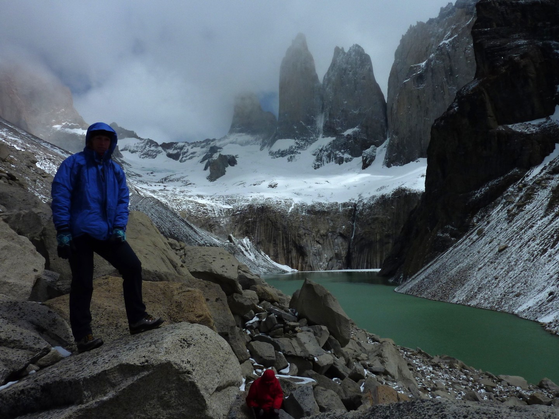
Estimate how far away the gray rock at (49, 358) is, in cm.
373.8
